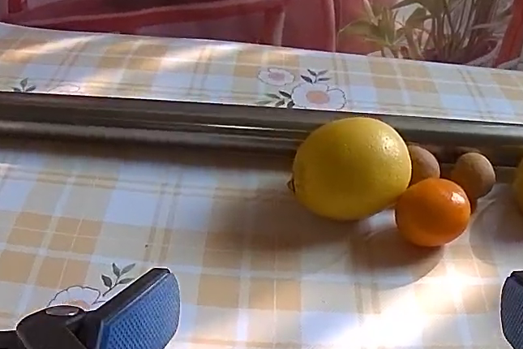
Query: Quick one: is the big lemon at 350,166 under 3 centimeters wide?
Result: no
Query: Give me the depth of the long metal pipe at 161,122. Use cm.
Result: Around 35 centimeters.
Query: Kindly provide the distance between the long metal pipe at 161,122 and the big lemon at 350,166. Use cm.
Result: Around 12 centimeters, point to point.
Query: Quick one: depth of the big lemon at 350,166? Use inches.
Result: Looks like 12 inches.
